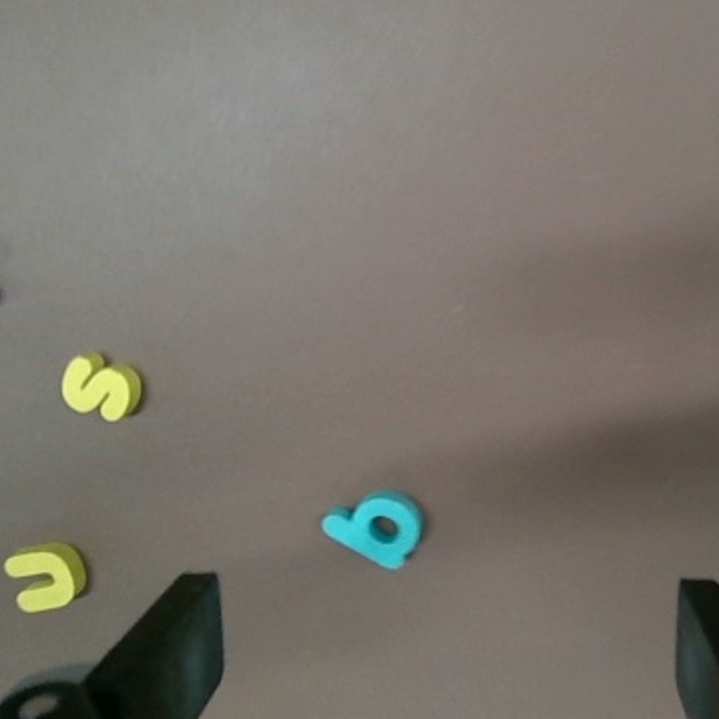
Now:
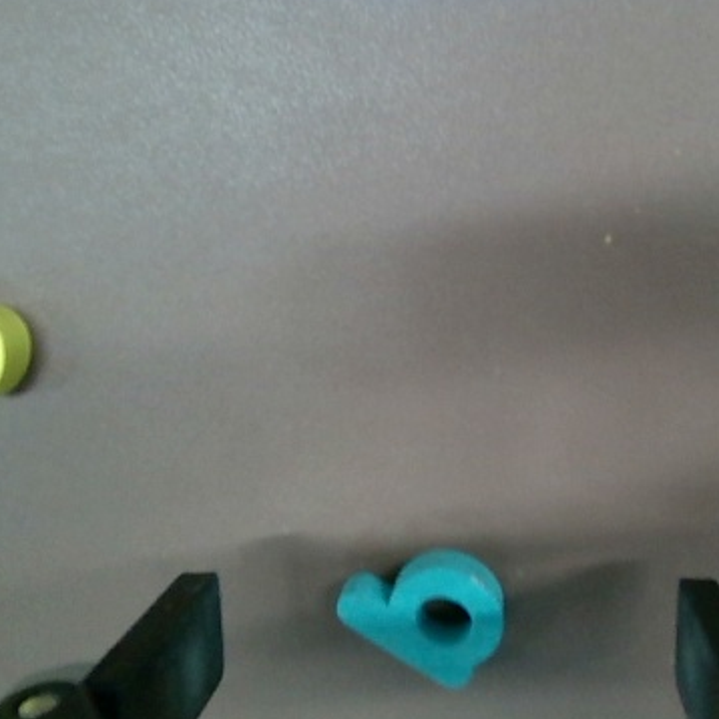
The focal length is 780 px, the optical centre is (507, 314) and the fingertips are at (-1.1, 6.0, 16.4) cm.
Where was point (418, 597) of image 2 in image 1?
[368, 517]
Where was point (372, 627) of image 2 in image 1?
[341, 534]
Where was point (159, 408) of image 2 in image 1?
[215, 418]
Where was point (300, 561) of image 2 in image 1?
[299, 500]
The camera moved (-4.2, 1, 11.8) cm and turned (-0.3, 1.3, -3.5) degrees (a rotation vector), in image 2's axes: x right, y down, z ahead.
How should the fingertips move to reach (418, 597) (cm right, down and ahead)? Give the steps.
In image 1: (368, 517)
Lens distortion: small
Corrected for the turn = (368, 517) rotated by (0.3, -1.3, 3.5) degrees = (338, 504)
Disparity in y = 504 − 597 = -93 px
Pixels from centre = 504 − 314 = 190 px
Depth = (focal length × move down − pixels from centre × move ahead) / disparity = (780 × 1 − 190 × 11.8) / (-93) = (780 − 2242) / (-93) = -1462 / (-93) = 15.7 cm
Right of the camera = (x − centre x) × depth / focal length = (418 − 507) × 15.7 / 780 = -1.8 cm
Down from the camera = (y − centre y) × depth / focal length = (597 − 314) × 15.7 / 780 = 5.7 cm
Offset = (right, down, depth) − fingertips = (-1.8, 5.7, 15.7) − (-1.1, 6.0, 16.4) = (-0.7, -0.3, -0.7) cm
Between the fingers? yes
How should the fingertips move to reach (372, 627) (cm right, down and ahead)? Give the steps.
In image 1: (341, 534)
Lens distortion: small
Corrected for the turn = (341, 534) rotated by (0.3, -1.3, 3.5) degrees = (310, 520)
Disparity in y = 520 − 627 = -107 px
Pixels from centre = 520 − 314 = 206 px
Depth = (focal length × move down − pixels from centre × move ahead) / disparity = (780 × 1 − 206 × 11.8) / (-107) = (780 − 2430.8) / (-107) = -1650.8 / (-107) = 15.4 cm
Right of the camera = (x − centre x) × depth / focal length = (372 − 507) × 15.4 / 780 = -2.7 cm
Down from the camera = (y − centre y) × depth / focal length = (627 − 314) × 15.4 / 780 = 6.2 cm
Offset = (right, down, depth) − fingertips = (-2.7, 6.2, 15.4) − (-1.1, 6.0, 16.4) = (-1.6, 0.2, -1.0) cm
Between the fingers? yes
